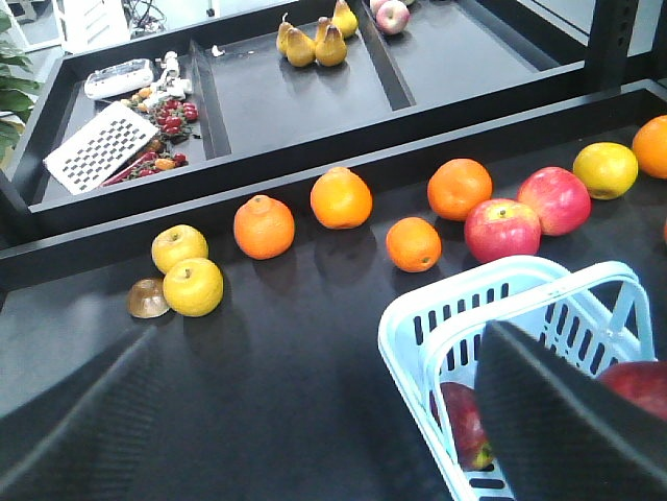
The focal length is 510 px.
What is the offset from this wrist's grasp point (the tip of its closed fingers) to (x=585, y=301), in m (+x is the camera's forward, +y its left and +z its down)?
(0.347, -0.235, 0.034)

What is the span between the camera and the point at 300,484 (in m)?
0.534

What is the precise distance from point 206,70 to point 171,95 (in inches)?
5.62

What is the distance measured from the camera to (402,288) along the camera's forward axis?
0.696 m

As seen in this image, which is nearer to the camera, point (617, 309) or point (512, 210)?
point (617, 309)

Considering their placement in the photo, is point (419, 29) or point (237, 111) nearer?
point (237, 111)

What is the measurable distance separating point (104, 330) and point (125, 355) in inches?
27.67

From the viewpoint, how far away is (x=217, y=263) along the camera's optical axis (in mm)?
799

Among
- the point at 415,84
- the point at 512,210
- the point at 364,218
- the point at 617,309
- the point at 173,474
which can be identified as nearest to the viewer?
the point at 617,309

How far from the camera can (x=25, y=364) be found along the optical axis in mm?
715

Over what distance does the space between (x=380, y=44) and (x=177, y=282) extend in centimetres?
76.8

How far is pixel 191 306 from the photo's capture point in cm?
68.7

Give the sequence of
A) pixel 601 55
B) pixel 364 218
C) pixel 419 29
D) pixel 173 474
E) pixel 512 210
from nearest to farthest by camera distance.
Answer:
pixel 173 474, pixel 512 210, pixel 364 218, pixel 601 55, pixel 419 29

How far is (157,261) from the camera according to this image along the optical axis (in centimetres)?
75.1

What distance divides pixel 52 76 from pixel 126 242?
707 mm

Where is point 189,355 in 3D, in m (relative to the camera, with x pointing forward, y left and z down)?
(0.676, 0.173, 0.164)

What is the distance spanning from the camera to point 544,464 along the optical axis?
0.266 feet

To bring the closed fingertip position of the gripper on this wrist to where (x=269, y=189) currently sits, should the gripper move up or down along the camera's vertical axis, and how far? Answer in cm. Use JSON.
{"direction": "up", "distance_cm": 9.3}

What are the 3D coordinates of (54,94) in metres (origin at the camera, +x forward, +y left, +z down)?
(1.249, 0.642, -0.324)

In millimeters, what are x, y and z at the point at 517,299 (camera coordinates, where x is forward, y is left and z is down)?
(365, -137, 49)

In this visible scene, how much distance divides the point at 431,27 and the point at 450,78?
263mm

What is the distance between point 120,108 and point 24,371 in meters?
0.617

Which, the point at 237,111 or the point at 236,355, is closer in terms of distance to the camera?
the point at 236,355

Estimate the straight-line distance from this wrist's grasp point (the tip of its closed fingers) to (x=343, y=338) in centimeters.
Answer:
54.8

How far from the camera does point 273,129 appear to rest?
1.067m

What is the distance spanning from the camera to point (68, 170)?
1.045m

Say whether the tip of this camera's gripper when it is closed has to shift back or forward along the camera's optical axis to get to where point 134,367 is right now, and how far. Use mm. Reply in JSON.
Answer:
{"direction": "back", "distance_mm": 26}
